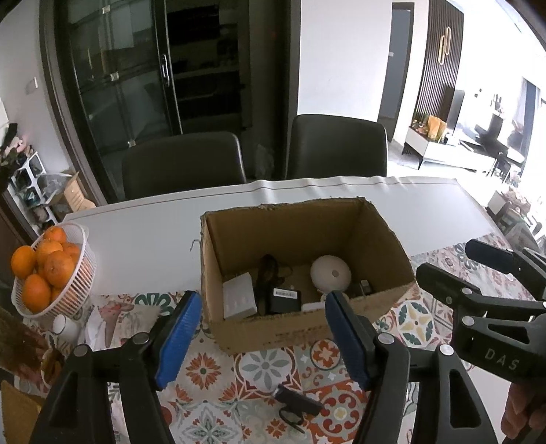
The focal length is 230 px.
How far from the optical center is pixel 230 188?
1.871ft

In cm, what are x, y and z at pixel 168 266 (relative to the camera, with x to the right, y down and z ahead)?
(-20.1, 8.4, 39.7)

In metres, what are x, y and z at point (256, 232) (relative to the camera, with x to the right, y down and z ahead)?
(-0.023, 0.014, 0.314)

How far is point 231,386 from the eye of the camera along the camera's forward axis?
25.2 cm

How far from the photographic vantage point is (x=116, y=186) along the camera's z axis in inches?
57.62

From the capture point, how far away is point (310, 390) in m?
0.25

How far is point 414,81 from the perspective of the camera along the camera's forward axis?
74.82 inches

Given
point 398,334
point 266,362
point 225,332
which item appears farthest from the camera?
point 398,334

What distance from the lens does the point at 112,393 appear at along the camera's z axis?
0.572ft

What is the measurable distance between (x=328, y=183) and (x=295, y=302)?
1.223 feet

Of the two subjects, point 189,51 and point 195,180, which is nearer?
point 195,180

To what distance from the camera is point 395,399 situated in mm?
45

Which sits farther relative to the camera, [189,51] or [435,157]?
[435,157]

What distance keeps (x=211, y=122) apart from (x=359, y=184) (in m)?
1.54

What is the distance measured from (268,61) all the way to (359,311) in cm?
148.6

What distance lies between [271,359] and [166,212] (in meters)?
0.41

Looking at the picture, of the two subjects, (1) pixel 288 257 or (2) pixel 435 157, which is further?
(2) pixel 435 157

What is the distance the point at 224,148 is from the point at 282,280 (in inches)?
15.39

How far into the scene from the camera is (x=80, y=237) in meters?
0.36

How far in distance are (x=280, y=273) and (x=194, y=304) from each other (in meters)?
0.28

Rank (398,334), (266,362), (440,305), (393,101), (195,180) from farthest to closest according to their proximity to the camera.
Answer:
(393,101), (195,180), (440,305), (398,334), (266,362)

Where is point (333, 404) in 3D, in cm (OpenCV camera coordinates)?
(9.0, 25.4, 23.2)

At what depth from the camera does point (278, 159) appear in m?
1.69
